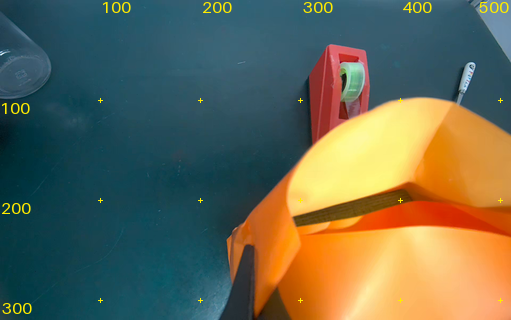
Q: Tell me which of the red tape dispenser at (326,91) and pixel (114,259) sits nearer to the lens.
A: Pixel (114,259)
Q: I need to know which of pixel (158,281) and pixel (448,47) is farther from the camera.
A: Pixel (448,47)
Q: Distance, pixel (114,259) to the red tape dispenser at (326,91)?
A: 12.8in
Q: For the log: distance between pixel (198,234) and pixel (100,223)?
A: 4.4in
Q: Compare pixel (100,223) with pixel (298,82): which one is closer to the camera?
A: Pixel (100,223)
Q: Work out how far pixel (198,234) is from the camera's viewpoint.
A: 8.7in
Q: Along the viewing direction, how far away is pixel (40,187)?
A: 8.4in
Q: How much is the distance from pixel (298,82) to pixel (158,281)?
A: 12.9in
